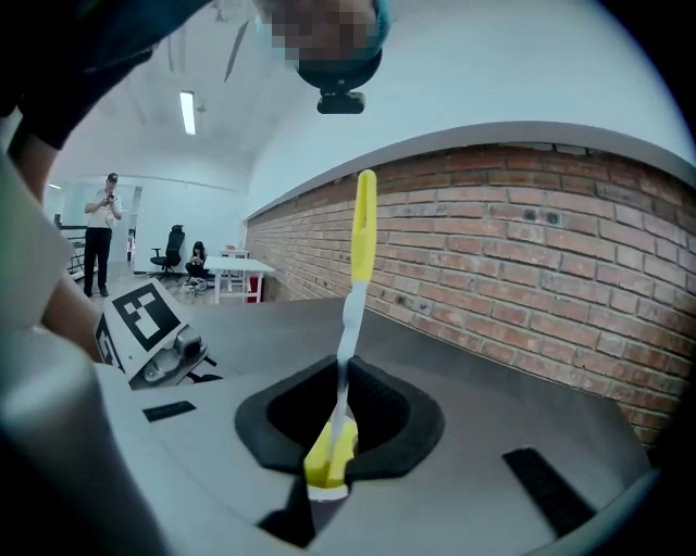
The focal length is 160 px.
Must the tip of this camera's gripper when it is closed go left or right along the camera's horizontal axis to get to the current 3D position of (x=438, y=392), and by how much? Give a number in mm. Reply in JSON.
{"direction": "right", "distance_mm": 182}

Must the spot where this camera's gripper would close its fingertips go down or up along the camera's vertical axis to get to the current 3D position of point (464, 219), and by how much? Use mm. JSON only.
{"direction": "up", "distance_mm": 229}

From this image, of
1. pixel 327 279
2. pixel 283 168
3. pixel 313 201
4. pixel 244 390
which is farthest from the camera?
pixel 283 168

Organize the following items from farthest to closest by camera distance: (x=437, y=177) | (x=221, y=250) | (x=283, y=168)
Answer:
(x=221, y=250), (x=283, y=168), (x=437, y=177)

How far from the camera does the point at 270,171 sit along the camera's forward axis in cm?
166.4

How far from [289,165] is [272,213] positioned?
79.8 centimetres

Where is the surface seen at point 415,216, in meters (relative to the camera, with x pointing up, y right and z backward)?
(0.220, 0.249, -0.577)

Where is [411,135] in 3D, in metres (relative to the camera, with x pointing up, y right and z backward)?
(0.466, 0.206, -0.432)

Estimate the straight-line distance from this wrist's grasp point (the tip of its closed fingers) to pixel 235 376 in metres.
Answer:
0.265

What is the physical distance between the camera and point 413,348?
43.3 cm

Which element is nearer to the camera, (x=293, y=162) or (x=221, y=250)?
(x=293, y=162)

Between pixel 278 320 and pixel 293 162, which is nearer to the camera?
pixel 278 320

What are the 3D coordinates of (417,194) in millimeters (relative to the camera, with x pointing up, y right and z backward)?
(307, 258, -570)

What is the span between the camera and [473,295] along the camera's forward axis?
430mm

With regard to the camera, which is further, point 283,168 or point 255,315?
point 283,168

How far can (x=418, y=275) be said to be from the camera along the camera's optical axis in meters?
0.568

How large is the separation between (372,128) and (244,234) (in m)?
3.589

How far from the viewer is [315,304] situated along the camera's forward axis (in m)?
0.671

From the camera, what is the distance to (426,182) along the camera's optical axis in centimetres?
53.8

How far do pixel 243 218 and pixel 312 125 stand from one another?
2.734m

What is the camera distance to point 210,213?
2.700m

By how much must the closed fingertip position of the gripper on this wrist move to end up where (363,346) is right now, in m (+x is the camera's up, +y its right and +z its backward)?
(-0.140, 0.044, -0.311)

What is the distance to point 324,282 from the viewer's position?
977 mm

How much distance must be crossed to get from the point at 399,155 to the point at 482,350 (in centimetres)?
74.6

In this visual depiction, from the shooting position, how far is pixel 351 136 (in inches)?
25.43

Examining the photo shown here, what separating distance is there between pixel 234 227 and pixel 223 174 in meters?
1.200

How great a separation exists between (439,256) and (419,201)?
0.744 feet
